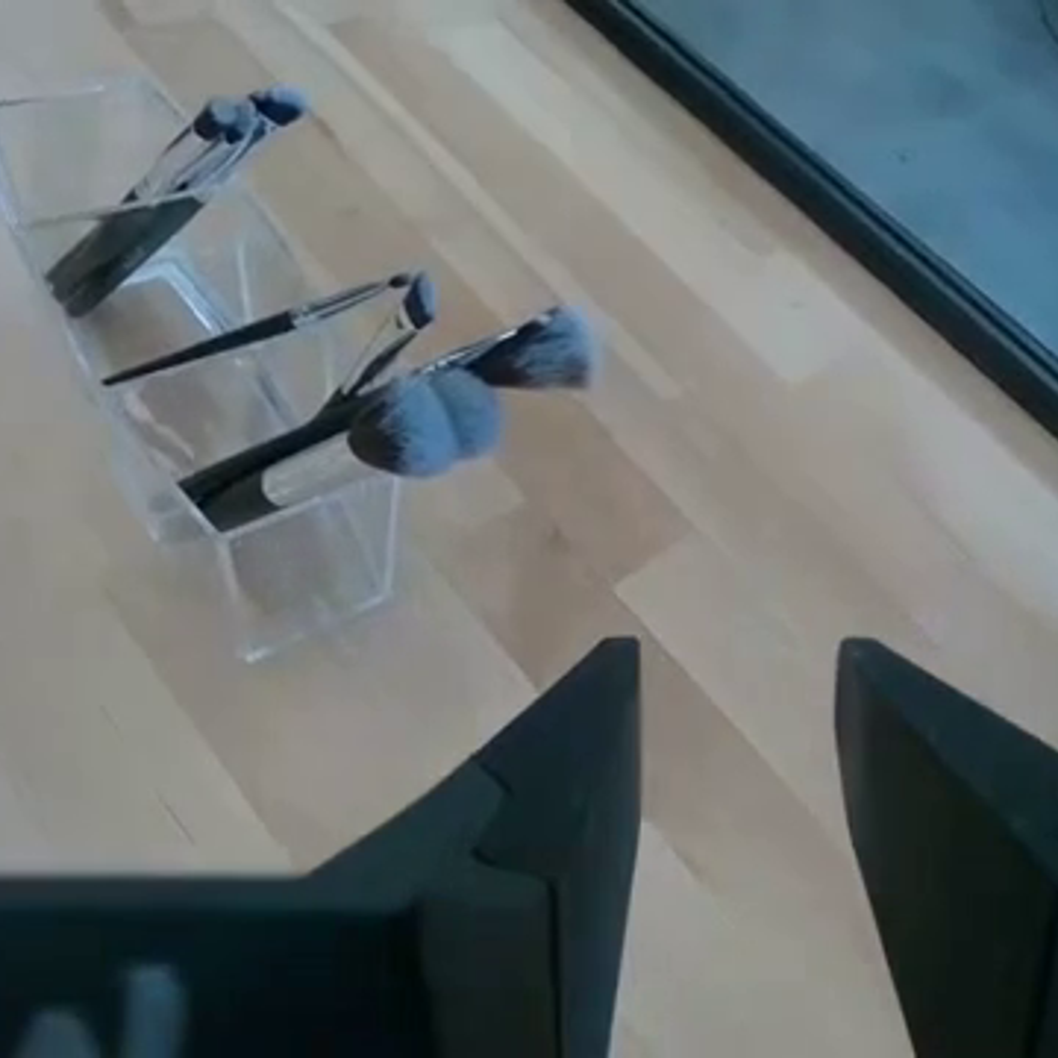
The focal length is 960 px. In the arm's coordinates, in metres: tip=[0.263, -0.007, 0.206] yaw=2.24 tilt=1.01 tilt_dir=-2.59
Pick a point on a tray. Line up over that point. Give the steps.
Tray: pixel (166, 407)
Spot straight below the gripper: (558, 1024)
Offset right in the picture ≈ -0.164 m
Offset up in the picture ≈ 0.197 m
Picture right, in the arm's axes = (cos(yaw), sin(yaw)) = (cos(2.24), sin(2.24)) = (-0.620, 0.784)
Picture up, in the arm's axes = (-sin(yaw), cos(yaw)) = (-0.784, -0.620)
Move = offset right · picture right + offset up · picture up = -0.164 · (-0.620, 0.784) + 0.197 · (-0.784, -0.620) = (-0.053, -0.251) m
Goal = tip + move = (0.263, -0.007) + (-0.053, -0.251) = (0.210, -0.258) m
Distance to move = √((-0.053)² + (-0.251)²) = 0.257 m
Already lined up (within 0.02 m)? 0.257 ≥ 0.02, so no
